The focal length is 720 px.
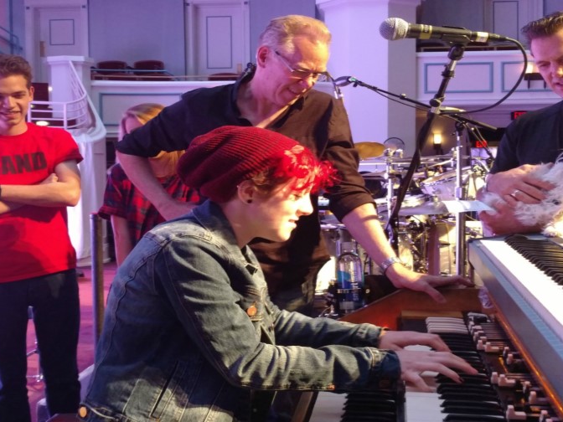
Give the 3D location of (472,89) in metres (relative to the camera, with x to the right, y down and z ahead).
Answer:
(3.38, -2.16, 12.55)

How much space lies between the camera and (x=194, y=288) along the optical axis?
1.43 meters

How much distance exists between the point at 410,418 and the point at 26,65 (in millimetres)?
2644

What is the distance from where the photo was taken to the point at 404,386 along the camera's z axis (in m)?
1.44

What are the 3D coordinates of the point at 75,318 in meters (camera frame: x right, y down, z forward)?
(-0.92, 0.48, 3.25)

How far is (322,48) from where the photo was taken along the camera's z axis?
2.32 metres

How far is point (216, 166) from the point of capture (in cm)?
153

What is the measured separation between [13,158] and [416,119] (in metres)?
11.2

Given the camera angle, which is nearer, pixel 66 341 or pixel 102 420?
pixel 102 420

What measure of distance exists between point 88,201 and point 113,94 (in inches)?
120

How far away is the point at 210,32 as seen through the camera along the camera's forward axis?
52.3 feet

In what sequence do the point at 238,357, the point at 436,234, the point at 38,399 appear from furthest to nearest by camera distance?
the point at 436,234 > the point at 38,399 > the point at 238,357

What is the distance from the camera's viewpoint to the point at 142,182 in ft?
8.50

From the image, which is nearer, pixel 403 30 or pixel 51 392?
pixel 403 30

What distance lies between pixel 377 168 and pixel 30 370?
641 cm

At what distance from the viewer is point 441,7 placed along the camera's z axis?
49.9 ft

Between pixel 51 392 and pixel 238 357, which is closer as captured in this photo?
pixel 238 357

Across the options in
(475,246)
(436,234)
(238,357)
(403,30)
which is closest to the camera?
(238,357)

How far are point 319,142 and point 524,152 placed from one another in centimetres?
74

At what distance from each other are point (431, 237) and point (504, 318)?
5.31m

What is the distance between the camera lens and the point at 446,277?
2.09 metres

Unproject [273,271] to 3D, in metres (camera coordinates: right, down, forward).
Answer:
(-0.03, 0.20, 2.33)

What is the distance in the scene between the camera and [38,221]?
321 centimetres
